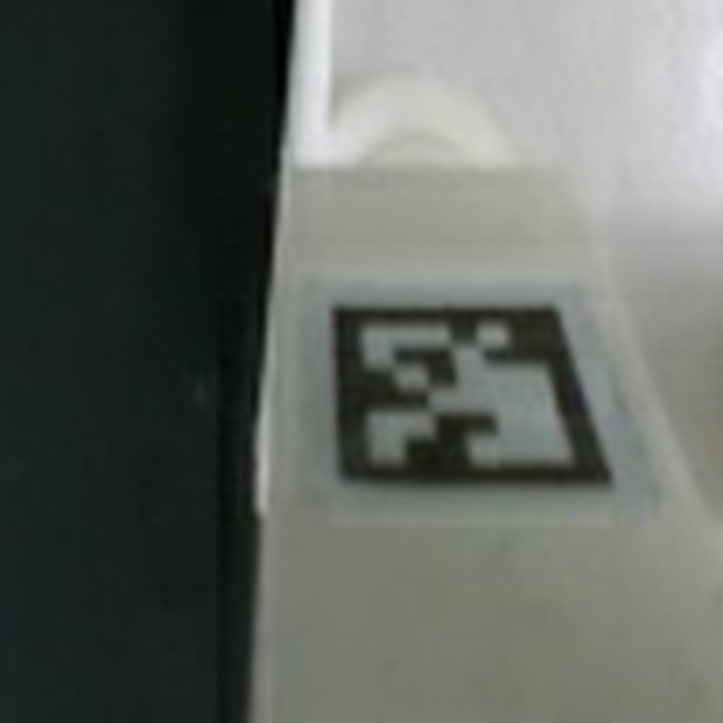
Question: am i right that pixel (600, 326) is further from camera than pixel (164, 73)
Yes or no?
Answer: no

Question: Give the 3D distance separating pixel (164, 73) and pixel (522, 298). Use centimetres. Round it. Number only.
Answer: 8

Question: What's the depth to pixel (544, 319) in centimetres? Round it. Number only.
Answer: 9

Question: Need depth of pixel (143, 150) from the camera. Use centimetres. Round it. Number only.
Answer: 16

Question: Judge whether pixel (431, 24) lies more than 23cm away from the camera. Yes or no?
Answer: no

